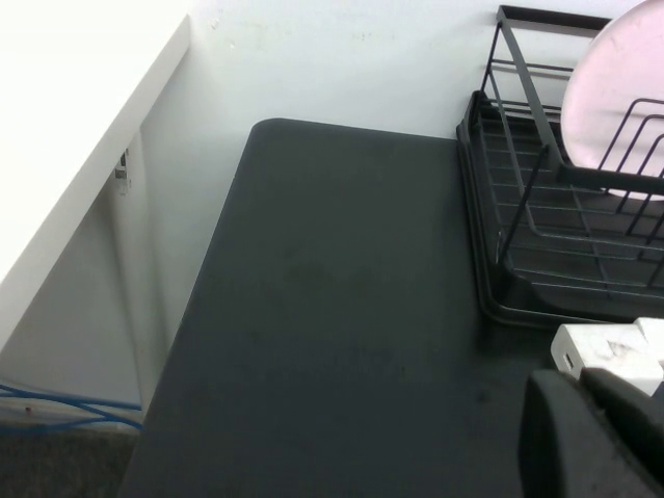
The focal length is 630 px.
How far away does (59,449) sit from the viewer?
1.25m

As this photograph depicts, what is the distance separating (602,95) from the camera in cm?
58.7

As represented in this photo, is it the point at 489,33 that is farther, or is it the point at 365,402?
the point at 489,33

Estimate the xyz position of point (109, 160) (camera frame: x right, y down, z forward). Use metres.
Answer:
(-0.195, -0.077, 0.553)

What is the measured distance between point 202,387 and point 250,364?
1.46 inches

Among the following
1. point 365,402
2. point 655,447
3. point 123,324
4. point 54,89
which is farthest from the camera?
point 123,324

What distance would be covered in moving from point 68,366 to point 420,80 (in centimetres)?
76.2

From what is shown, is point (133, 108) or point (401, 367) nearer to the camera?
point (401, 367)

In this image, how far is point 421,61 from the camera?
719mm

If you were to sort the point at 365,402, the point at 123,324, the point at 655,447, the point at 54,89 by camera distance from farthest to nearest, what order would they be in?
1. the point at 123,324
2. the point at 54,89
3. the point at 365,402
4. the point at 655,447

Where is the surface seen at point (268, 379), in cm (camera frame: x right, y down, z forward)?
(-4.2, 8.7, 41.5)

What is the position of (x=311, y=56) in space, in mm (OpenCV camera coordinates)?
(-24, -220, 722)

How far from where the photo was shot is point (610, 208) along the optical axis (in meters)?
0.61

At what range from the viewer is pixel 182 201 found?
2.827 ft

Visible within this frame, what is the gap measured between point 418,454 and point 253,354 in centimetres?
12.9

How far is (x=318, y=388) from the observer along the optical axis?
16.30 inches

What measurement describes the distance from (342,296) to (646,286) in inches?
9.44

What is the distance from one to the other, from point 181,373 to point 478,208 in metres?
0.32

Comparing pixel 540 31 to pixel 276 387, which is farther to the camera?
pixel 540 31

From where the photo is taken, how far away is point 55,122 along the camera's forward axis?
54.4 centimetres

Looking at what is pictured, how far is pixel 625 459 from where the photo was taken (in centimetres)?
8.1

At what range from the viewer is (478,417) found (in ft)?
1.34

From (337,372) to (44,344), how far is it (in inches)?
30.91
